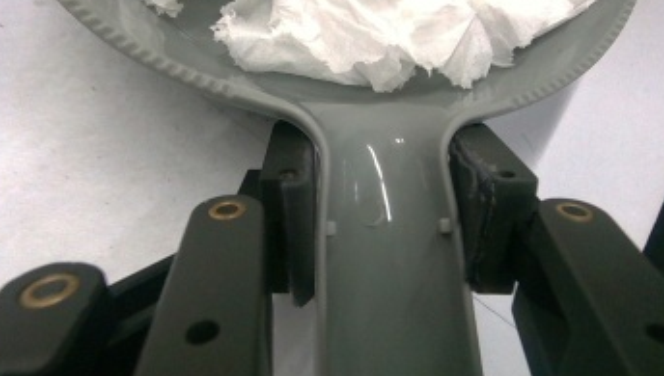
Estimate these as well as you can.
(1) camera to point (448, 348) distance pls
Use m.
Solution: Roughly 0.077 m from the viewpoint.
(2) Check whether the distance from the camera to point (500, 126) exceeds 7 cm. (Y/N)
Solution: Y.
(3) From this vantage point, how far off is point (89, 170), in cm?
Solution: Approximately 11.1 cm.
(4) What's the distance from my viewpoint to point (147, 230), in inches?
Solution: It's roughly 4.3 in from the lens.
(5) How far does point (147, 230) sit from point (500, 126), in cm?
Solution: I'd say 10.8 cm.
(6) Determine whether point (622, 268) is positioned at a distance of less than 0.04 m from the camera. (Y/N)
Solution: N.
